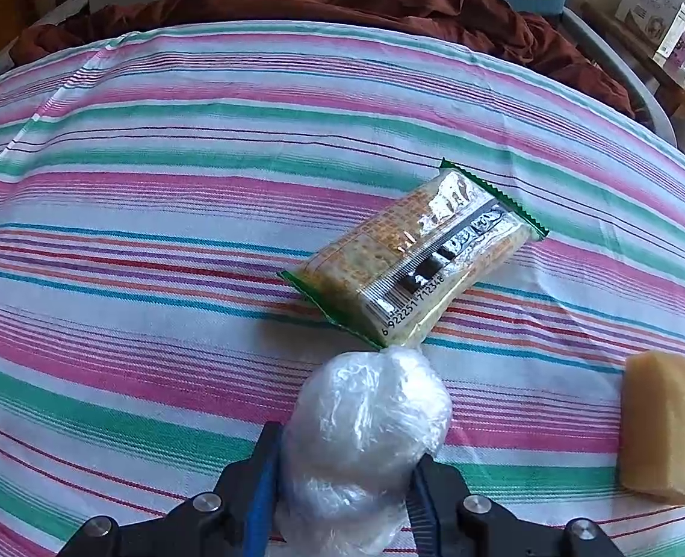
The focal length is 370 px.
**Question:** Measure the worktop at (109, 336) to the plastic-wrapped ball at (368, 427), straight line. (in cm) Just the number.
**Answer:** 9.7

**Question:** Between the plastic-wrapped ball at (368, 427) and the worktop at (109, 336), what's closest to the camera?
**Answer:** plastic-wrapped ball

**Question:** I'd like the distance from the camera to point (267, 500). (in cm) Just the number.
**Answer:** 8.3

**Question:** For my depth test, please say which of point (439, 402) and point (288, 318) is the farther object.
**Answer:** point (288, 318)

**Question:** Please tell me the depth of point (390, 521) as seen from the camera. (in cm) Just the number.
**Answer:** 9.1

